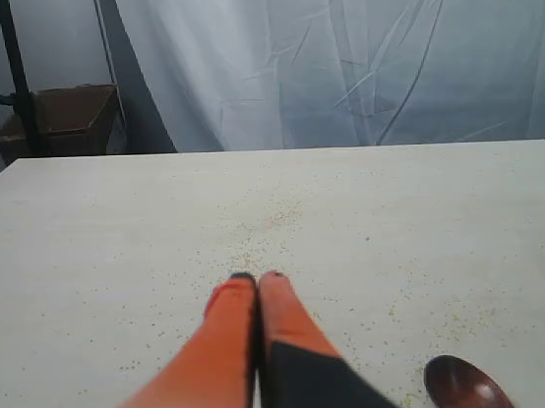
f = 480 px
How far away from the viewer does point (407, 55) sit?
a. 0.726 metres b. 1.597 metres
a
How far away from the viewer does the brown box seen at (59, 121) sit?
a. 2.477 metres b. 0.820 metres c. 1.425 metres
b
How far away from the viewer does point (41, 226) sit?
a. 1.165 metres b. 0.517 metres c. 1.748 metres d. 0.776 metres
b
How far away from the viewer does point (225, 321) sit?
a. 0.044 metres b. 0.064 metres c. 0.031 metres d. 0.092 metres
d
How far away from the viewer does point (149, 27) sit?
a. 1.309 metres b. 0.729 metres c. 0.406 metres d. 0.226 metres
b
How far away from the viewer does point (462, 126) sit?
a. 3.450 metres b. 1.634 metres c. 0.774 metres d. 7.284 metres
c
